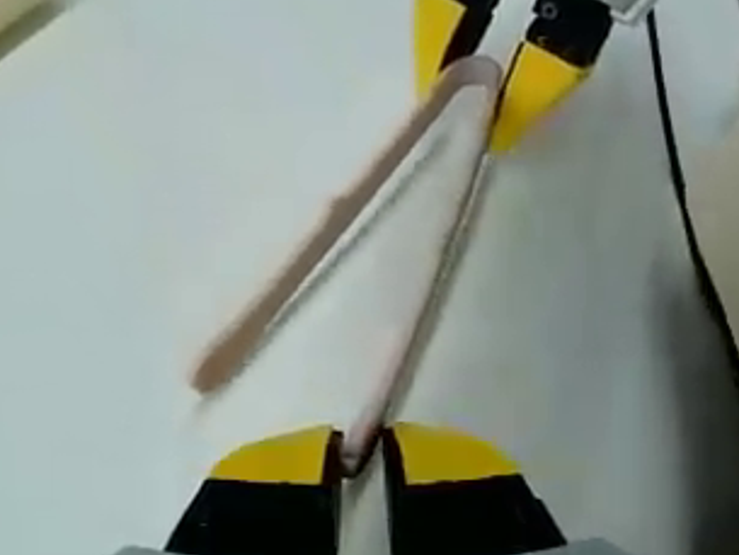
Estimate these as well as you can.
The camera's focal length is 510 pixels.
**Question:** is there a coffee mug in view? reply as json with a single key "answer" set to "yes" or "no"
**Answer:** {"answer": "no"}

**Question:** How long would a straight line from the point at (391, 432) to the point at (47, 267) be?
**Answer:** Roughly 12.3 centimetres

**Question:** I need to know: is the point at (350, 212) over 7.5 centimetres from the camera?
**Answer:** Yes

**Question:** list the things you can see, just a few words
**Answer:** two grippers, folded strip, black cable, white surface

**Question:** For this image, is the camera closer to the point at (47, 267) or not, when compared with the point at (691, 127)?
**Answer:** Yes

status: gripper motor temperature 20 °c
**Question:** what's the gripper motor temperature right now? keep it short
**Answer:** 20 °c

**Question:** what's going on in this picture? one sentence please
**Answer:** two grippers with yellow and black fingers are holding a thin pinkish-brown strip that's folded into a narrow v over a white surface.

